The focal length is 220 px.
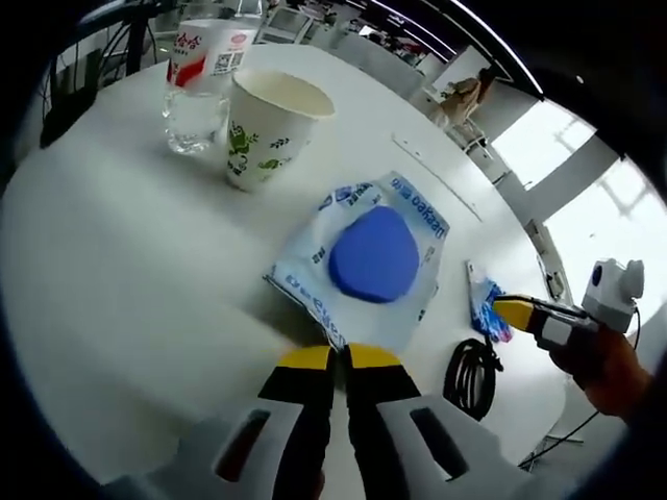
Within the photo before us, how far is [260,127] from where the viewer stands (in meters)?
0.106

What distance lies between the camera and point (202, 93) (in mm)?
97

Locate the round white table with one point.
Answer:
(115, 281)

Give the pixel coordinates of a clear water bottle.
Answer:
(200, 89)

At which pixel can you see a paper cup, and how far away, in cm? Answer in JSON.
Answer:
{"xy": [269, 130], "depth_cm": 10.8}

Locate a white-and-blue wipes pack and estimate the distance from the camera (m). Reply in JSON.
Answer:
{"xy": [370, 255], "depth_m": 0.169}

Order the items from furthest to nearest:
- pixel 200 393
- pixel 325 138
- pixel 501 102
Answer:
pixel 501 102, pixel 325 138, pixel 200 393

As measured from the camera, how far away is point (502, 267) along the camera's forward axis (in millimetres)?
395

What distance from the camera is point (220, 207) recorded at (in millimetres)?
139

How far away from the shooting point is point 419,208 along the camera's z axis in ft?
0.727

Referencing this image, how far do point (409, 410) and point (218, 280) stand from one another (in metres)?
0.118

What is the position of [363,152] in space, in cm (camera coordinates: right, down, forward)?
(3.2, -13.2, 28.1)

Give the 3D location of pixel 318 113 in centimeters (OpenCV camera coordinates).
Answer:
(-1.5, -9.5, 13.2)

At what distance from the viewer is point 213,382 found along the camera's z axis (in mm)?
87

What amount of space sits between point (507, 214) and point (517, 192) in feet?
2.162

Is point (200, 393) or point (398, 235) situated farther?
point (398, 235)

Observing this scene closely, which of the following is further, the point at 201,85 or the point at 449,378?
the point at 449,378

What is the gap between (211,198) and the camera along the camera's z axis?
0.138m

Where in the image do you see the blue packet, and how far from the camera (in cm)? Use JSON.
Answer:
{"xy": [486, 309], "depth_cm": 24.3}

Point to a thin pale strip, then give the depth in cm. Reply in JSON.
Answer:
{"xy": [433, 172], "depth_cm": 39.6}

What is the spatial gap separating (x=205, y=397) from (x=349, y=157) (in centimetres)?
27.2

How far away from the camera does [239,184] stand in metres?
0.149

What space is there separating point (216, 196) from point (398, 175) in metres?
0.193
